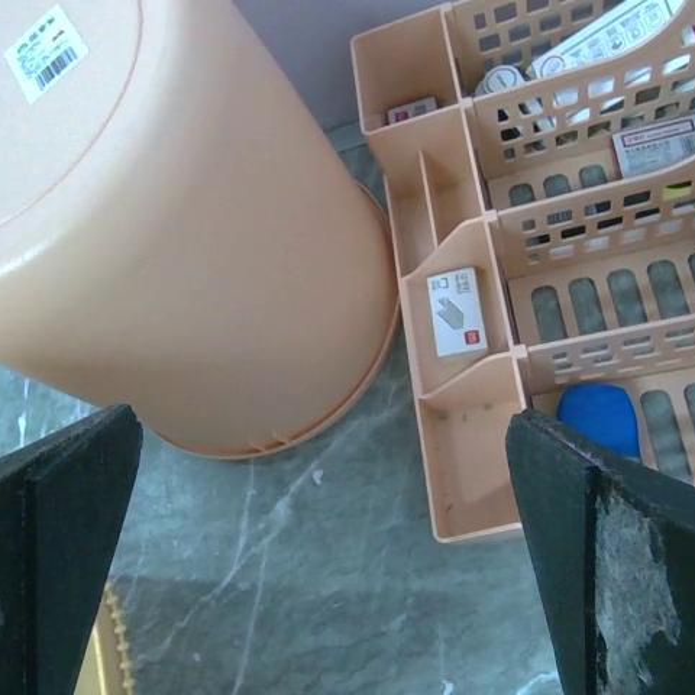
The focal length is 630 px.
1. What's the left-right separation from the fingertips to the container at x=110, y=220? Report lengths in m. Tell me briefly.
Close to 0.080 m to the left.
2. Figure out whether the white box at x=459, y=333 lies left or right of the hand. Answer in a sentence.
For the white box at x=459, y=333, it's right.
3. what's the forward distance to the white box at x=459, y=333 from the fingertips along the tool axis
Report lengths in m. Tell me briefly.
Around 0.166 m forward.
